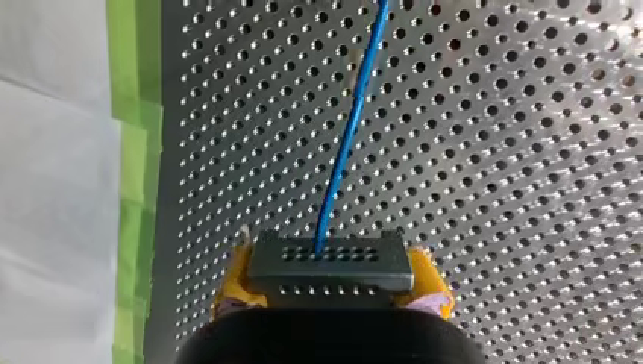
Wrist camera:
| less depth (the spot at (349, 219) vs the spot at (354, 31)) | the spot at (354, 31) |
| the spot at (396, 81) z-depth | 35.3 cm |
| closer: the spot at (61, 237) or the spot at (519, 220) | the spot at (519, 220) |
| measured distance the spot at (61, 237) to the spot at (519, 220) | 48.3 cm |
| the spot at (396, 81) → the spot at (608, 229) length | 20.5 cm |
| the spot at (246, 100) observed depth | 38.9 cm |
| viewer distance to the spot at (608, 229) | 36.3 cm |
